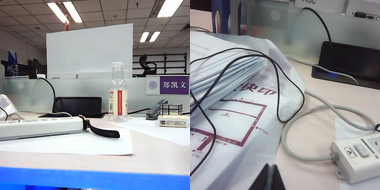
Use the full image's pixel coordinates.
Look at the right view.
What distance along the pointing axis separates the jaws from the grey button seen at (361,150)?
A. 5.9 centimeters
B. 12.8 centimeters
B
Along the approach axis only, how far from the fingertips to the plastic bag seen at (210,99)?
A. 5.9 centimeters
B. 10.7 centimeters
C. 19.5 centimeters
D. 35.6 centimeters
C
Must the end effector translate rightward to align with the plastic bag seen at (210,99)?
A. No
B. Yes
A
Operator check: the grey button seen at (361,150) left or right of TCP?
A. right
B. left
A
